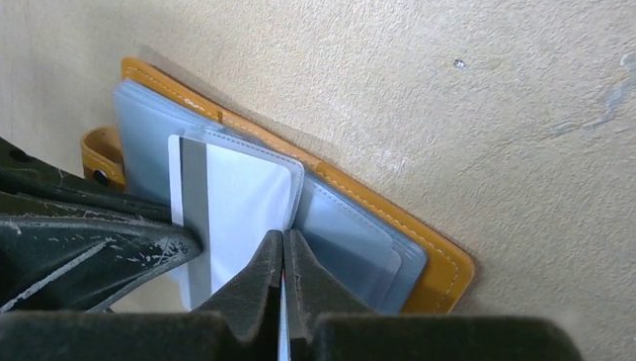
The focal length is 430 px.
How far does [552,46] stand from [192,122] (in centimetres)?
11.4

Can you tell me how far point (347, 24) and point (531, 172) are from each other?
0.208ft

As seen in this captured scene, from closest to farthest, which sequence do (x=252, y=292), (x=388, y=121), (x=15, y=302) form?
(x=252, y=292), (x=388, y=121), (x=15, y=302)

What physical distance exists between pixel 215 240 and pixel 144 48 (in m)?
0.089

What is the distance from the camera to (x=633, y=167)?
95 mm

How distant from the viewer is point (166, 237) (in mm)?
165

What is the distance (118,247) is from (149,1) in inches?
3.95

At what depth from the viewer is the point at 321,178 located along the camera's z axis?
0.142 metres

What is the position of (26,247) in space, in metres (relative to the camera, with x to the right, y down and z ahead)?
(-0.112, 0.026, 0.156)

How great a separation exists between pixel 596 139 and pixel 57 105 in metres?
0.265

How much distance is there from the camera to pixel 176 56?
0.172 m

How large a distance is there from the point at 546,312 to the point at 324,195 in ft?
0.228

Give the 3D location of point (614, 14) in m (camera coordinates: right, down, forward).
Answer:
(0.059, -0.033, 0.090)

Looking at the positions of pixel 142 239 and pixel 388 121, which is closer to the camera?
pixel 388 121

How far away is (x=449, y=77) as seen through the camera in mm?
112

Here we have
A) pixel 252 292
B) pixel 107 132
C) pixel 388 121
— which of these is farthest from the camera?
pixel 107 132

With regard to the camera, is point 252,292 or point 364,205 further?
point 364,205

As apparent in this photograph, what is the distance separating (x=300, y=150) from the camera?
0.483 ft

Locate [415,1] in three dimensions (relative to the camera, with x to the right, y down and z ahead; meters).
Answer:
(0.024, -0.045, 0.112)

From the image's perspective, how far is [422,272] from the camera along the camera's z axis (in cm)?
12.8

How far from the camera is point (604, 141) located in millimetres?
97

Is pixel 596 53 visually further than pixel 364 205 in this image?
No

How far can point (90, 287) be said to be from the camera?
6.70 inches
